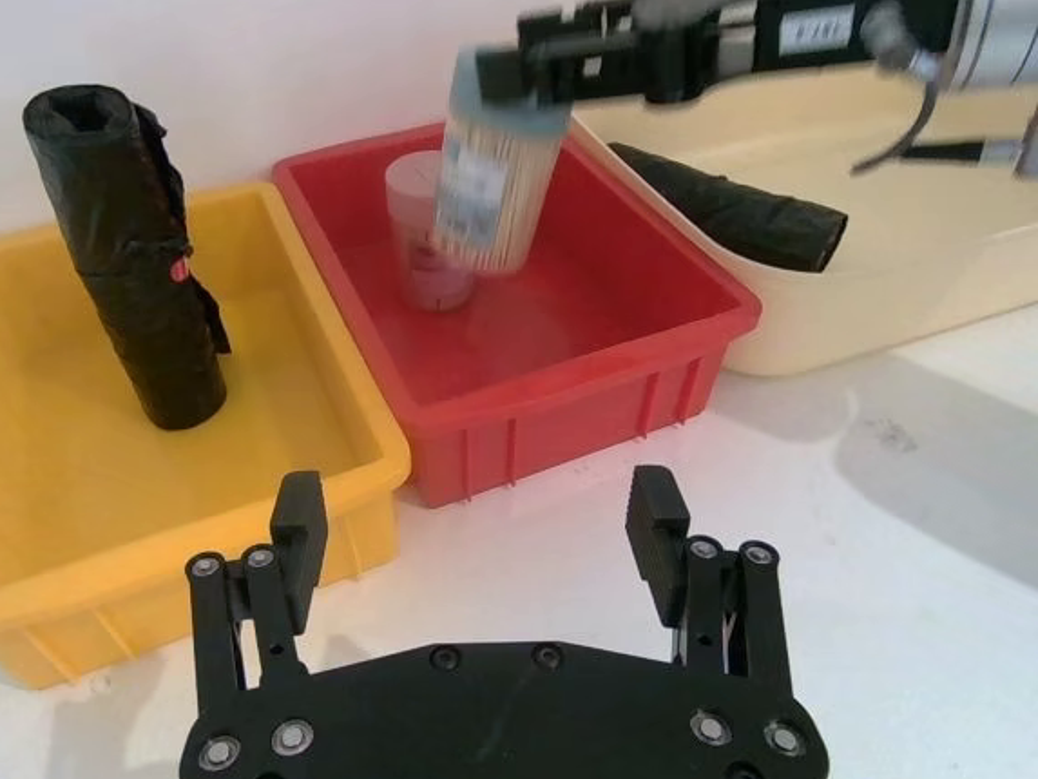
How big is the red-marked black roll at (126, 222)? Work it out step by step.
Real size ~ 16.7 cm
Edge pixels: (79, 85), (196, 424)
Size in the image = sqrt((196 - 79)**2 + (424 - 85)**2) = 359 px
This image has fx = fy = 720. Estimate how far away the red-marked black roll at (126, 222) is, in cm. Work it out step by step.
Depth = focal length * real size / size in the image = 720 * 16.7 / 359 = 33.5 cm
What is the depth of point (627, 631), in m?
0.298
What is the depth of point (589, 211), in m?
0.429
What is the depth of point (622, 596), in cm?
30.9
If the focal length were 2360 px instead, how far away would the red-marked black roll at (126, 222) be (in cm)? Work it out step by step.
Depth = focal length * real size / size in the image = 2360 * 16.7 / 359 = 109.8 cm
